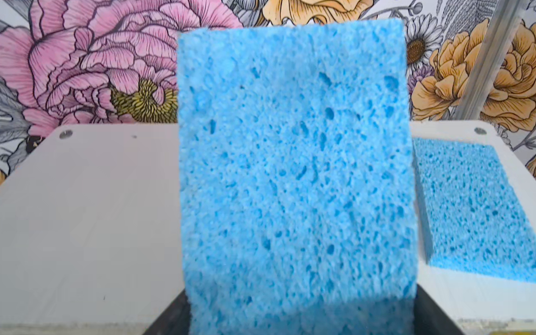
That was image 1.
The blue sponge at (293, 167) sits 8.5 centimeters from the camera.
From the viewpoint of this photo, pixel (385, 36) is 7.9 centimeters away.
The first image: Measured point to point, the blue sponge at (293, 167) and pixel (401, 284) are 4.4 centimeters apart.
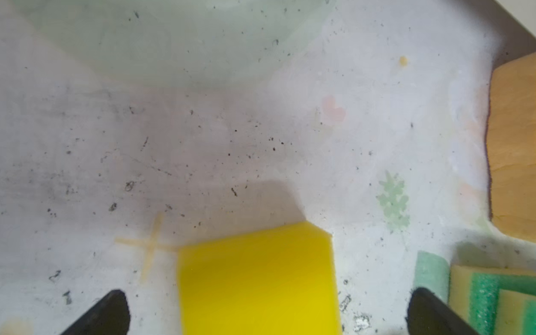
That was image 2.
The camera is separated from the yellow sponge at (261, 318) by 13.2 centimeters.
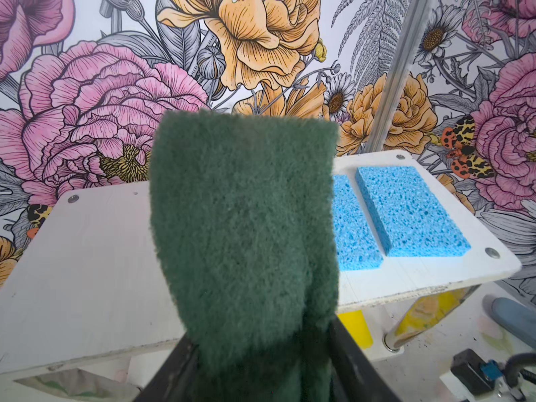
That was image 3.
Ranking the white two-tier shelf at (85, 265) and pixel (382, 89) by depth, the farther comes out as pixel (382, 89).
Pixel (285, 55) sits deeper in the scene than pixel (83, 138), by 9.6 centimeters.
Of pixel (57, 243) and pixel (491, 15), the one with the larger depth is pixel (491, 15).
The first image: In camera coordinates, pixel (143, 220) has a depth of 25.9 centimeters.
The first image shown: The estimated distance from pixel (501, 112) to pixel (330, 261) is 77.3 centimeters.
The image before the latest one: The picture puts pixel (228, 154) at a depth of 15.4 centimeters.
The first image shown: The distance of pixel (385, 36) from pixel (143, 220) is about 23.8 centimeters.
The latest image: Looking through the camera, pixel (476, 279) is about 21.9 centimeters away.
